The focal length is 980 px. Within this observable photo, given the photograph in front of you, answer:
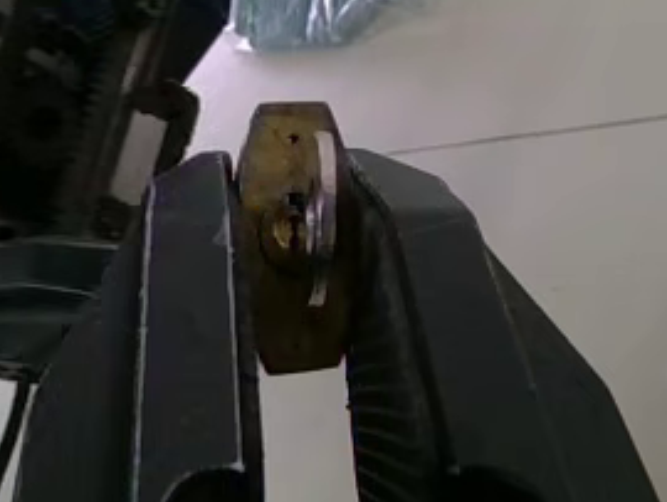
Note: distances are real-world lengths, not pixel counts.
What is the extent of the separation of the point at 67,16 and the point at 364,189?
4.28 inches

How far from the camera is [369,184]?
89 millimetres

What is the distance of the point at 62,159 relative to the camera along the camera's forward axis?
173mm

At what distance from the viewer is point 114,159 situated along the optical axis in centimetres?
17.5

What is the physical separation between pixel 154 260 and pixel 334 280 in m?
0.020

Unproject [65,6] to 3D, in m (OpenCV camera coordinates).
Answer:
(-0.050, -0.046, 0.176)

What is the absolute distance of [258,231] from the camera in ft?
0.295

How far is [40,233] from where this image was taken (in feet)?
0.569

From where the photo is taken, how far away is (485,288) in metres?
0.075

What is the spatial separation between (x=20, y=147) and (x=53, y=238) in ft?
0.060

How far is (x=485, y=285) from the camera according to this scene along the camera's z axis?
0.248ft

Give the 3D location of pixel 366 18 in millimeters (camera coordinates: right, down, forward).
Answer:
(19, -133, 555)

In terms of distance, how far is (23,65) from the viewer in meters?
0.168

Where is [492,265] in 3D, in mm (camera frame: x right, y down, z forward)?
(12, 1, 80)

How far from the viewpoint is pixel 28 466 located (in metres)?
0.064
